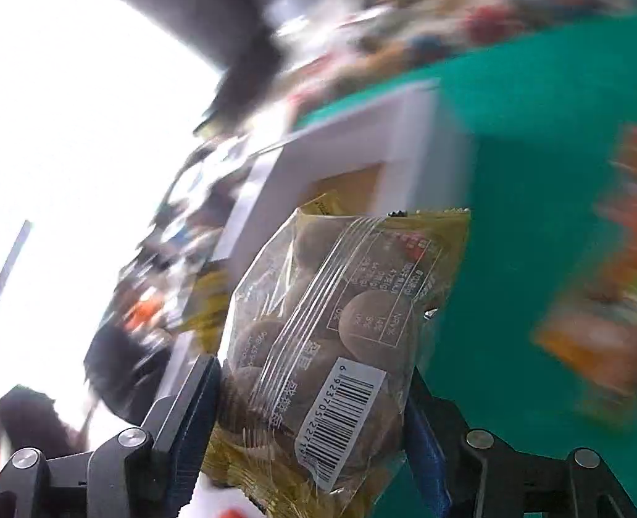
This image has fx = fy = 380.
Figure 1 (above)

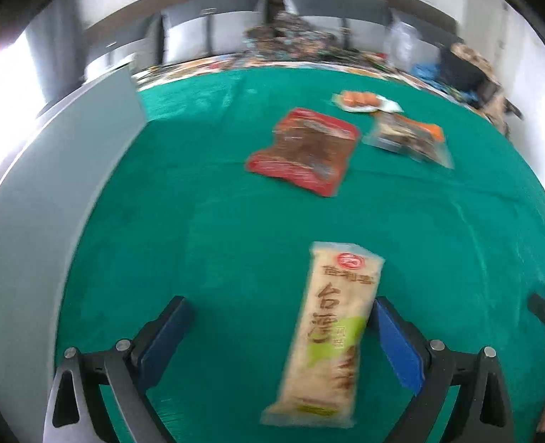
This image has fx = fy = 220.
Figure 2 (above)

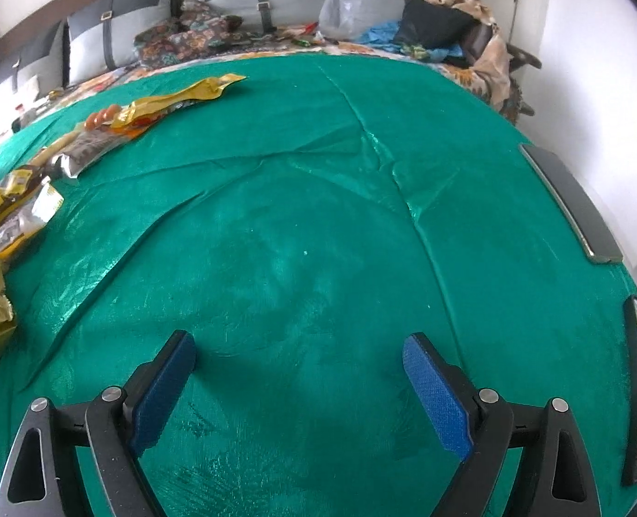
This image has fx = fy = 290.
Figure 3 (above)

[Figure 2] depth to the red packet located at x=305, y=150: 0.18 m
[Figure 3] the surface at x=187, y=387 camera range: 0.10 m
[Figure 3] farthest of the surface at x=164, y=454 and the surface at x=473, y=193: the surface at x=473, y=193
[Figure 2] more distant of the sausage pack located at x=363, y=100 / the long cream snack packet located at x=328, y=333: the sausage pack
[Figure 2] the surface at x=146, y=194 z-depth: 0.16 m
